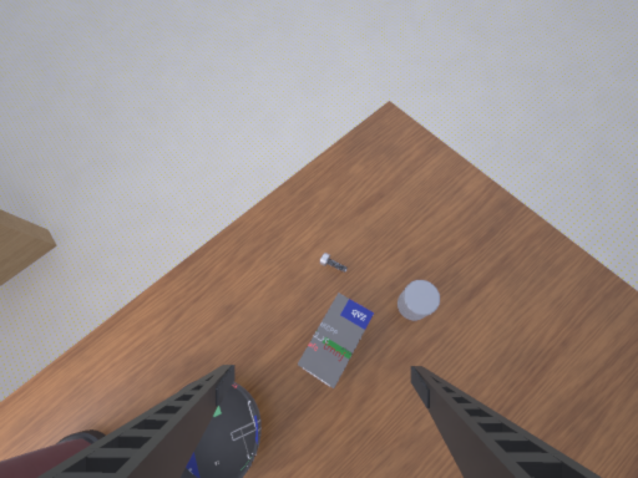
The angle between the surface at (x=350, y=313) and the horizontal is 0 deg.
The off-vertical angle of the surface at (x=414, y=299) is 89 deg.
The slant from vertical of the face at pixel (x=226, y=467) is 90 deg.
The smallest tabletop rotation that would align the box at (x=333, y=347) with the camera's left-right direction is 59 deg.
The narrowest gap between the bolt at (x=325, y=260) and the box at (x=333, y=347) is 3.5cm.
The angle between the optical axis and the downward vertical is 21 deg.
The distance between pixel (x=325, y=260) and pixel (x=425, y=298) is 14.7cm.
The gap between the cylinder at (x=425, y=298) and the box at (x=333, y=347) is 3.8cm.
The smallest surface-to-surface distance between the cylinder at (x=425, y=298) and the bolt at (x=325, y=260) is 8.3cm.
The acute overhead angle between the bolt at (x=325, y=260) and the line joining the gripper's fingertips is 28 deg.
